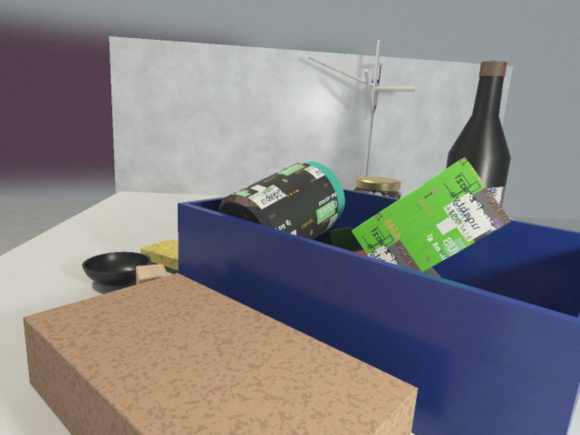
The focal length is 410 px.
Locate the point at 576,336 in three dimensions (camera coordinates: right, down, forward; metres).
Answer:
(0.157, 0.065, 0.224)

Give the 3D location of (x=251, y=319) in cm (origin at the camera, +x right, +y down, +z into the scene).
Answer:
(-3.1, 8.3, 33.2)

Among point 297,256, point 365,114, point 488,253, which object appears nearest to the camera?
point 297,256

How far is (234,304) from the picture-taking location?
35.7cm

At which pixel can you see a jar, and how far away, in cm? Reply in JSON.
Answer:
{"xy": [291, 200], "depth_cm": 42.5}

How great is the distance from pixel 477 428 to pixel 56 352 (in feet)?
0.929

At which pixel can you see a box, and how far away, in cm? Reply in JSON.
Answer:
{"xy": [433, 220], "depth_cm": 39.0}

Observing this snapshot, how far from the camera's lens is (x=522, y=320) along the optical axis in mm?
241

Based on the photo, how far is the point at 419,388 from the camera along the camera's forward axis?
0.292 metres

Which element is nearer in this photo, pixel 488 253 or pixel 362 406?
pixel 362 406

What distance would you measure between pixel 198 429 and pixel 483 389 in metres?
0.178

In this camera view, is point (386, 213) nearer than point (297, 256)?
No

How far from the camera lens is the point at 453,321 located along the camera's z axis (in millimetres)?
268

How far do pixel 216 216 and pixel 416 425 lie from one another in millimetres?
254

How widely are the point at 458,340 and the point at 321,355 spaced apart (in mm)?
91

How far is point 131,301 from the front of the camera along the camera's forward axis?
351mm

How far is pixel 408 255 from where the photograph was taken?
40.1 centimetres

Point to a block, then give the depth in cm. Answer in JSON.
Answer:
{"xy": [340, 238], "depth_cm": 48.2}

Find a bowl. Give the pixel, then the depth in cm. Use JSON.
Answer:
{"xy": [114, 265], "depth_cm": 55.7}

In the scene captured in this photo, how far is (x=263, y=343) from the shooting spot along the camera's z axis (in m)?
0.298

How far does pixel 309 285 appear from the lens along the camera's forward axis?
34.6 centimetres
